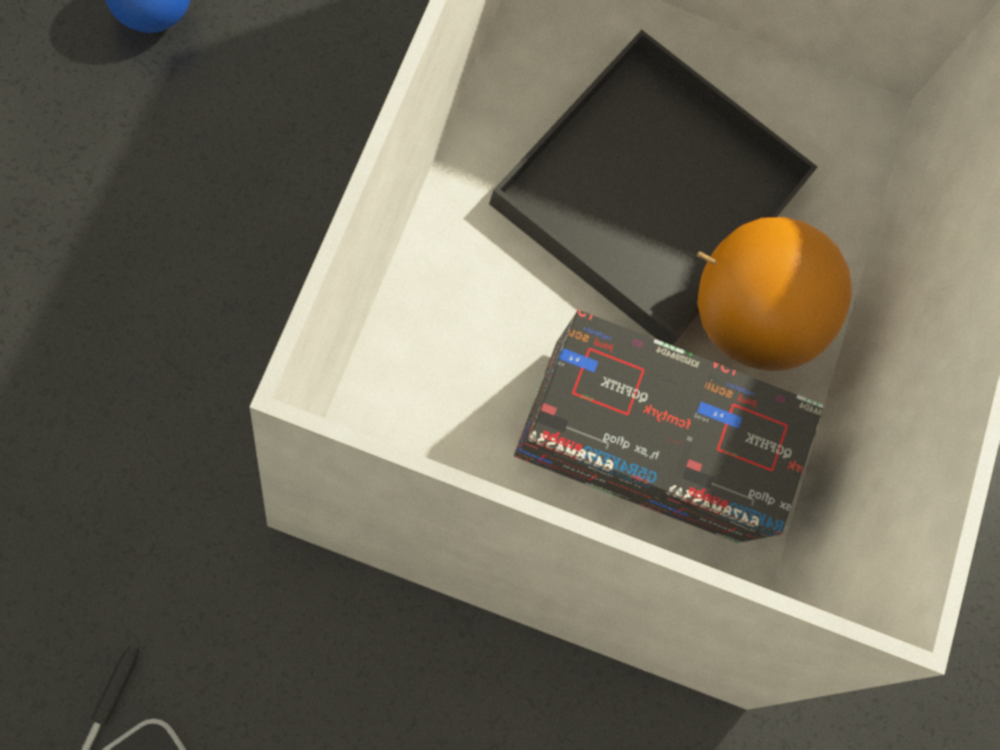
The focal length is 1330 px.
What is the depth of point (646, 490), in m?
0.641
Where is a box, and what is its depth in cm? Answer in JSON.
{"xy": [669, 431], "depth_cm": 62.6}
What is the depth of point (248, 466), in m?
0.674
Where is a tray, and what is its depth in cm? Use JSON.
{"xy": [648, 184], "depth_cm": 74.7}
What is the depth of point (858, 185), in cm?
76.9
